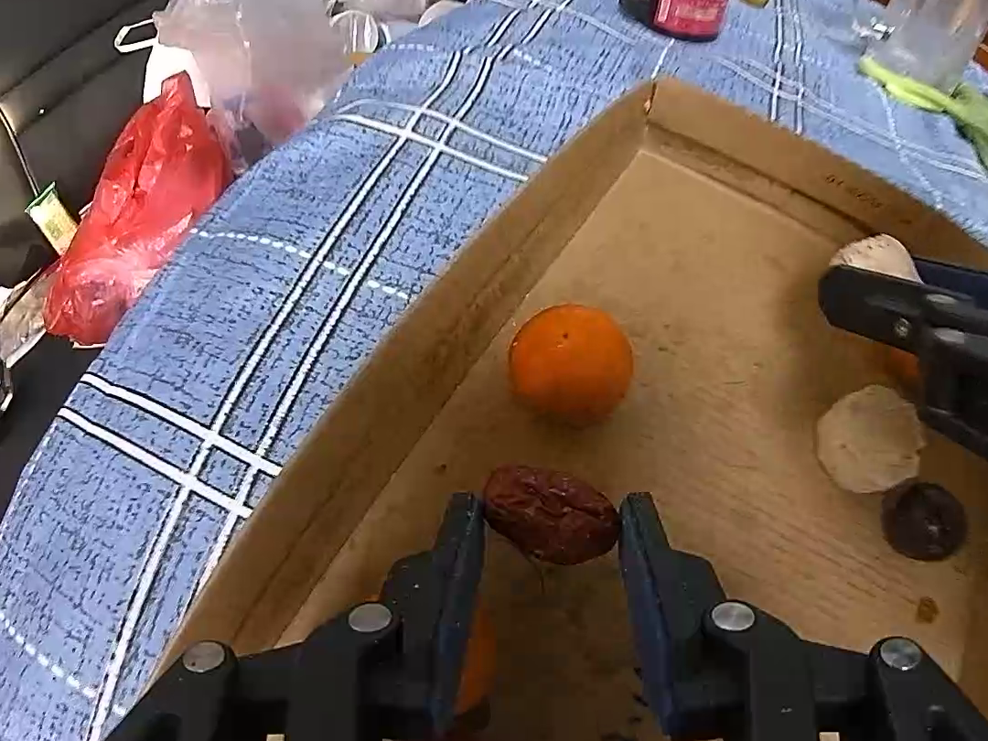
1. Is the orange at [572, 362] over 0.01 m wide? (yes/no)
yes
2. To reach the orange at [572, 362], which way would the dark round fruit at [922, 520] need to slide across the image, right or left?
left
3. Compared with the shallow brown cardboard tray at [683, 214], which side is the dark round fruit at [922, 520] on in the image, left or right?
right
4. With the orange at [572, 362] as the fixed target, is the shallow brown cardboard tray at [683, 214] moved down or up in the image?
down
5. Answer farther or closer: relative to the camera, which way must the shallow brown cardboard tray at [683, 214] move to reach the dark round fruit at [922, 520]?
closer
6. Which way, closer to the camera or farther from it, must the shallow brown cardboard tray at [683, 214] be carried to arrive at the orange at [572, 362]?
closer
